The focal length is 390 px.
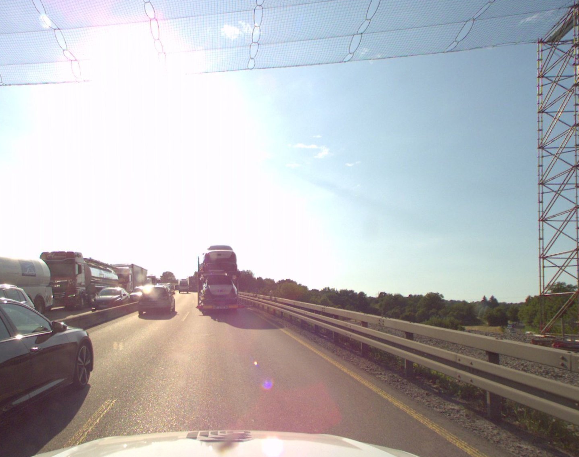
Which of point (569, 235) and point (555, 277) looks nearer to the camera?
point (555, 277)

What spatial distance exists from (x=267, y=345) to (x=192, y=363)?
2.73 metres

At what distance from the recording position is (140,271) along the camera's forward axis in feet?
155

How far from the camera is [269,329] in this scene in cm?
1333

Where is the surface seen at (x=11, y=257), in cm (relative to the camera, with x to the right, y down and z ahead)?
(-1223, 111, 1529)

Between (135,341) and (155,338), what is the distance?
83cm

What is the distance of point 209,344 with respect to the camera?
9899 millimetres

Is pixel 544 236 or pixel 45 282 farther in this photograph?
pixel 544 236

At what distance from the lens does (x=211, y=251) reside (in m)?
20.1

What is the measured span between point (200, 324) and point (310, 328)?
4161 millimetres

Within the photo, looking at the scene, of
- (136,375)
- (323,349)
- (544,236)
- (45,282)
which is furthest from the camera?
(544,236)

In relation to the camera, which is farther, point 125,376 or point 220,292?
point 220,292

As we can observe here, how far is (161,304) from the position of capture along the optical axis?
18.7 metres

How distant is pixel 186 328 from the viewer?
1327 centimetres

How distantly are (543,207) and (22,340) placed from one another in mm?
26301

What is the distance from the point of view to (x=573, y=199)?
24782 millimetres

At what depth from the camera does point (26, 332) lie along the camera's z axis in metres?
3.76

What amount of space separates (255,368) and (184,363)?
1505 mm

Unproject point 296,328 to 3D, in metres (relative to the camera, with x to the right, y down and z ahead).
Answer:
(0.20, 3.49, 13.88)

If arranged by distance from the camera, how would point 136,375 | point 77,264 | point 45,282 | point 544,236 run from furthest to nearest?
point 544,236 → point 77,264 → point 45,282 → point 136,375

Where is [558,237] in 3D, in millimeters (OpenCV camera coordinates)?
(13260, 663, 23049)

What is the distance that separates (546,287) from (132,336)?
22.0 m

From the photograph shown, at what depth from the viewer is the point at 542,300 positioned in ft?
76.4
